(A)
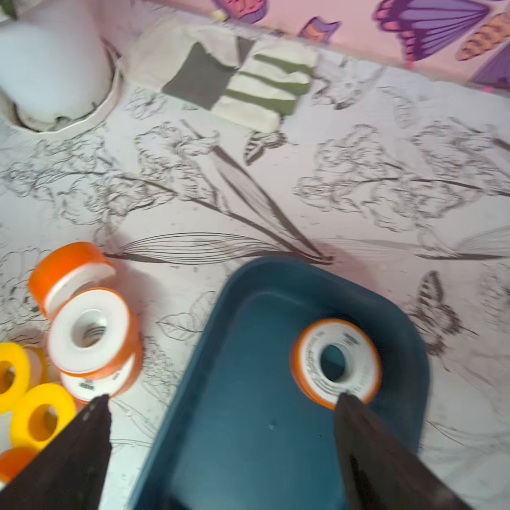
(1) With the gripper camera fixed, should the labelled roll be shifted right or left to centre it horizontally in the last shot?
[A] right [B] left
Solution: A
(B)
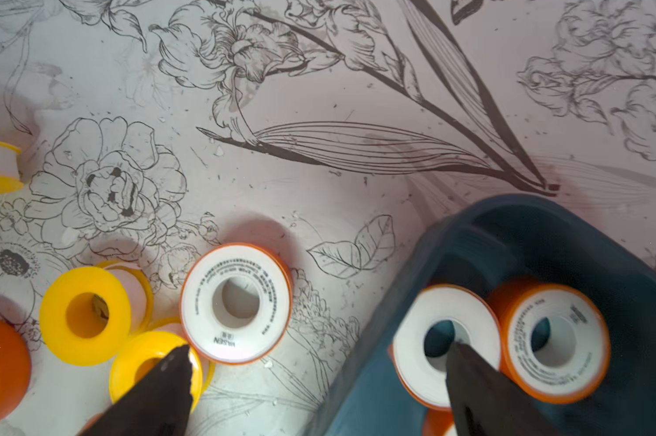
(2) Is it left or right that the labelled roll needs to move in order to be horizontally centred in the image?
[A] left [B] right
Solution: B
